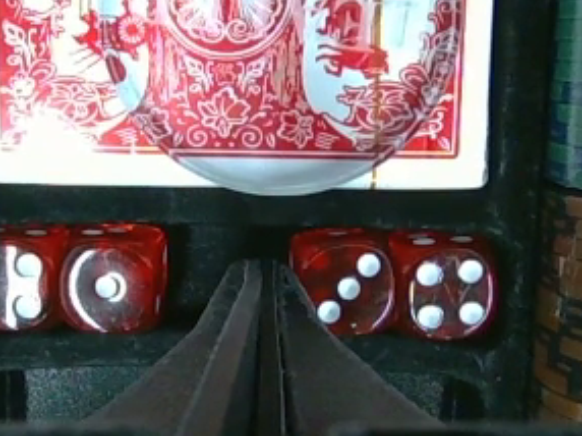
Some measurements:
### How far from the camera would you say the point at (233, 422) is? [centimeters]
Estimated at 7.8 centimeters.

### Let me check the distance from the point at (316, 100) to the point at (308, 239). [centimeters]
Around 2.6 centimeters, point to point.

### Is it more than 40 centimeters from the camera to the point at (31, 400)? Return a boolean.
false

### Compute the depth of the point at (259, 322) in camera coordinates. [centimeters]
Estimated at 11.2 centimeters.

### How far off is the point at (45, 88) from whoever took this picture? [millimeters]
The point at (45, 88) sits about 134 millimeters away.

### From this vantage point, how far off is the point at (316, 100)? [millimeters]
The depth is 133 millimeters.

